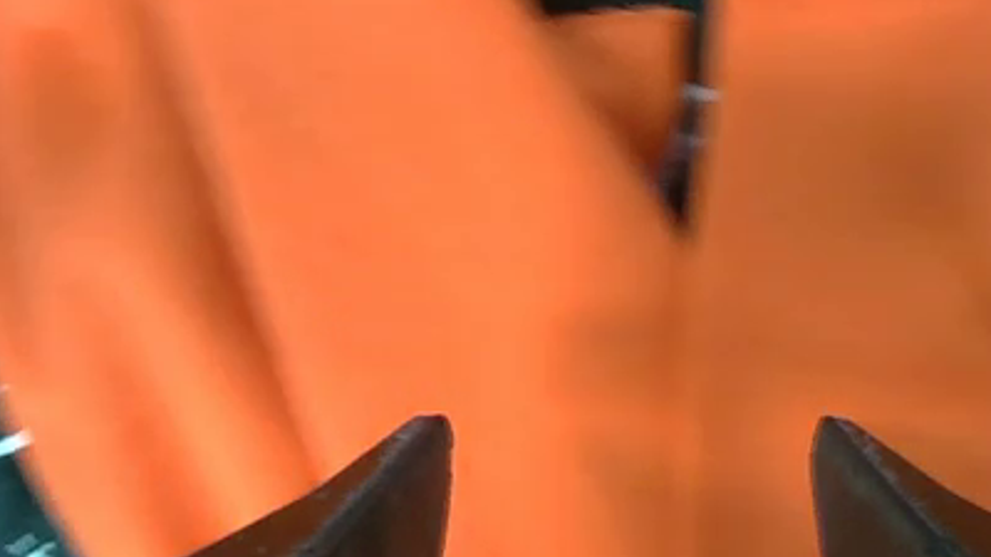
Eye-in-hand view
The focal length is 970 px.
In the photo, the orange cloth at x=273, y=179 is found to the left of the gripper.
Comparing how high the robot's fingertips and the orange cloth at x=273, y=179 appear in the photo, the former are lower.
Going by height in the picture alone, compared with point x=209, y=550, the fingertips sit higher.
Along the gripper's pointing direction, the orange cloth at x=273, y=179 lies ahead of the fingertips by 2.2 inches.
